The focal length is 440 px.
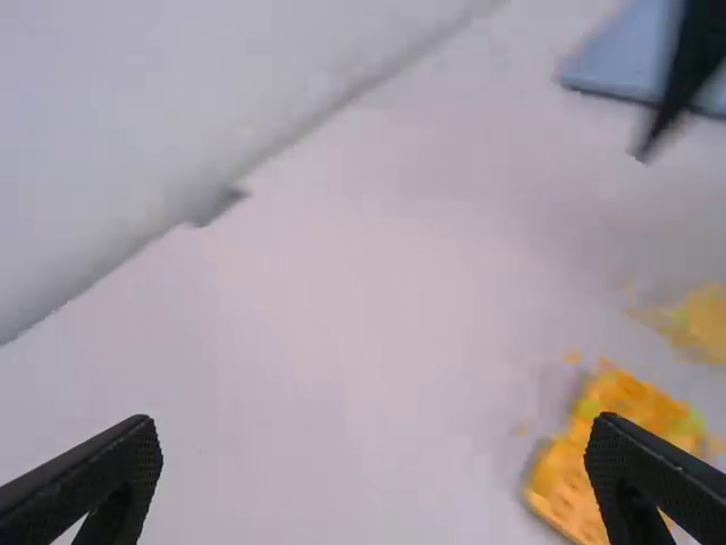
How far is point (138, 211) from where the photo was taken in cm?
44.0

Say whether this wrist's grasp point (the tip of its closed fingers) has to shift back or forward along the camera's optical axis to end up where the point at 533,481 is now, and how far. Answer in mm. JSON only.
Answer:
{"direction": "forward", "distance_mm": 128}

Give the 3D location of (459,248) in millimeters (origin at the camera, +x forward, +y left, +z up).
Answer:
(370, -73, 24)

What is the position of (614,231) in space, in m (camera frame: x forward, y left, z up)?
(0.354, -0.194, 0.037)

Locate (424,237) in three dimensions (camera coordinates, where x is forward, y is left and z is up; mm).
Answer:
(384, -45, 34)

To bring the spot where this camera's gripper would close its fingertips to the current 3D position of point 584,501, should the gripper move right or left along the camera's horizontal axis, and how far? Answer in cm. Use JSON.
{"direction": "right", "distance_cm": 10.2}

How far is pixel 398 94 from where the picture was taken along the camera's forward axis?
56.8 centimetres

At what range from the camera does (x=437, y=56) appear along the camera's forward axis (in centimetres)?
62.8

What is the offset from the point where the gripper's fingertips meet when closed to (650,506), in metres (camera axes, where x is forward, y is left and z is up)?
(-0.015, -0.050, -0.008)

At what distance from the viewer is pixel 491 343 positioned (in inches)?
12.02

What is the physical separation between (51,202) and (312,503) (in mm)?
338

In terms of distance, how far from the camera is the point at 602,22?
0.61 meters

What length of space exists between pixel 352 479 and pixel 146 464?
0.19 m

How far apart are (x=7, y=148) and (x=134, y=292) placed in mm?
146

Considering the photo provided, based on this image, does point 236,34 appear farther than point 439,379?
Yes

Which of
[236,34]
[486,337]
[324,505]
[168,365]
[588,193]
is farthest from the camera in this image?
[236,34]

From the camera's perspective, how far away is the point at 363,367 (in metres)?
0.31

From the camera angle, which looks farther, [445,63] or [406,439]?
[445,63]

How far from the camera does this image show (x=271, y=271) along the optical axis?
0.39m

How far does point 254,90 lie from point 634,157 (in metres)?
0.39

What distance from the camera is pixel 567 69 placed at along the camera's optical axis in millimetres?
528

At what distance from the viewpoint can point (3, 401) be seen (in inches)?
13.54

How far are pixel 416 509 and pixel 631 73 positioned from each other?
0.52 m

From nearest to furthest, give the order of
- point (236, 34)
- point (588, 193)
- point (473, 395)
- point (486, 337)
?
point (473, 395) → point (486, 337) → point (588, 193) → point (236, 34)

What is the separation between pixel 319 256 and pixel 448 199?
0.13 meters

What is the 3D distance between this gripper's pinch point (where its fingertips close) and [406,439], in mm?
189
